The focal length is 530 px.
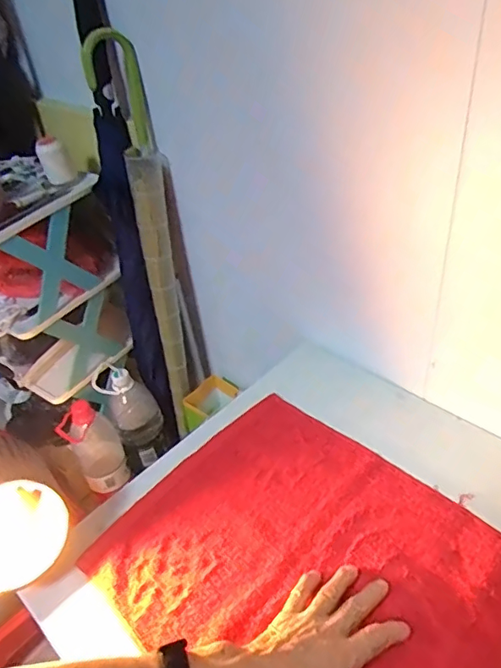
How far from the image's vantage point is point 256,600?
1.641 feet

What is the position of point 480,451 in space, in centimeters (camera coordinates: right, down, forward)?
(26.4, 13.5, 60.5)

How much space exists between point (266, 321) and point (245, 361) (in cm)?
10.4

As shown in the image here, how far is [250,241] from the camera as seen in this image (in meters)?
1.072

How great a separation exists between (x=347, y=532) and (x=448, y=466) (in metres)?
0.148

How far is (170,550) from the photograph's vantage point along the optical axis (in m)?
0.547

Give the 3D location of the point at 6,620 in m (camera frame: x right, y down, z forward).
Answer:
(-0.360, 0.422, 0.775)

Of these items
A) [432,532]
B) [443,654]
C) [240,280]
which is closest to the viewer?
[443,654]

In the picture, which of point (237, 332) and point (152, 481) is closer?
point (152, 481)

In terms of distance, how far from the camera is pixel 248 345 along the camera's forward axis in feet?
3.822

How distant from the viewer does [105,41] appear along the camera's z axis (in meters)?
0.682

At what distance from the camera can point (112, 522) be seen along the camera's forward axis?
1.915 feet

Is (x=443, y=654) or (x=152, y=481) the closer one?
(x=443, y=654)

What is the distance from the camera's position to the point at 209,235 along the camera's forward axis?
1.007 meters

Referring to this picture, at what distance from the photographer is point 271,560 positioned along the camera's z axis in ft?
1.742

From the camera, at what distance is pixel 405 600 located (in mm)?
487

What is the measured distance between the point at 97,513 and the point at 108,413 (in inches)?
14.93

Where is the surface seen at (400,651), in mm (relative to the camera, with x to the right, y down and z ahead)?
(130, 275, 455)

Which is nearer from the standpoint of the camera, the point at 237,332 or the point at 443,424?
the point at 443,424

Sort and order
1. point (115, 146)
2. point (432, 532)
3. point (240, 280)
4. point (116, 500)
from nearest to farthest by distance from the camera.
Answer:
point (432, 532)
point (116, 500)
point (115, 146)
point (240, 280)

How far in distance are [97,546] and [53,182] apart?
0.538 metres

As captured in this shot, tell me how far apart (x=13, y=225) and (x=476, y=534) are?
2.260 feet

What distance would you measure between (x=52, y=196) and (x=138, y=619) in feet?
1.898
